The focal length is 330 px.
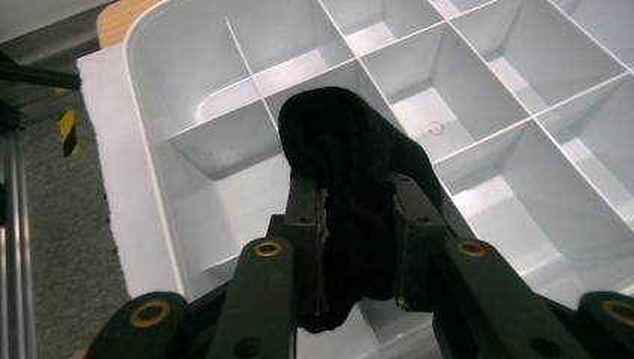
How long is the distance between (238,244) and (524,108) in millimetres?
182

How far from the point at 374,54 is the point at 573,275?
0.164 meters

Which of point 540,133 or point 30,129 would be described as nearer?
point 540,133

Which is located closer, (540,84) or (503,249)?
(503,249)

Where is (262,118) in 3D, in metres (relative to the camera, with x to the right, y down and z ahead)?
(-0.034, -0.038, 0.201)

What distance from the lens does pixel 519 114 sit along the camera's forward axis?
17.3cm

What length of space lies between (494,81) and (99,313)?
3.378 ft

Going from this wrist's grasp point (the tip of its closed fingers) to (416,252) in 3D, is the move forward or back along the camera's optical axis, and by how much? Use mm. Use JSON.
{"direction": "back", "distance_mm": 37}

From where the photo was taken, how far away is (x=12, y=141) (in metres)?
1.072

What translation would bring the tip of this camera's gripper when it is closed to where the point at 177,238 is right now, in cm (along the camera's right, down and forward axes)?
(-7.1, 2.4, 2.8)

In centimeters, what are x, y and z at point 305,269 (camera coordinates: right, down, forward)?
(-0.3, 2.1, 7.6)

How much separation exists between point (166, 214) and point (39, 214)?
3.763 ft

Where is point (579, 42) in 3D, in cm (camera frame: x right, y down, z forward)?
(15.3, -8.0, 18.9)

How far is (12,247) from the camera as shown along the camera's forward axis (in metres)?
0.928

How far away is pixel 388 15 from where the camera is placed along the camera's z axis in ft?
0.859

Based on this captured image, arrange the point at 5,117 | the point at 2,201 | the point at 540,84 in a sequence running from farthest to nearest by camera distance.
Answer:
the point at 5,117 → the point at 2,201 → the point at 540,84

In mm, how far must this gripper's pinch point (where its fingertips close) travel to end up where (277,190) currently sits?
117

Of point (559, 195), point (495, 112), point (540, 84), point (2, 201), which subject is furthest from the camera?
point (2, 201)

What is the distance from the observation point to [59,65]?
3.944 ft

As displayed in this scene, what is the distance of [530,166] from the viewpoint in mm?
182

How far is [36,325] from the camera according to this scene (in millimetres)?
853

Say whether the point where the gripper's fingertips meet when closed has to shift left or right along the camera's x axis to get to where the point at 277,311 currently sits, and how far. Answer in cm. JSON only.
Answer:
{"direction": "left", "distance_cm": 1.6}

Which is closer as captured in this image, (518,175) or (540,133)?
(540,133)

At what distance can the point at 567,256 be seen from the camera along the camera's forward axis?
0.183m

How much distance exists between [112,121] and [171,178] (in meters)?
0.149

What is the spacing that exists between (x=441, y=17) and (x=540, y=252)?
154mm

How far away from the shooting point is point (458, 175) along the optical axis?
0.661 feet
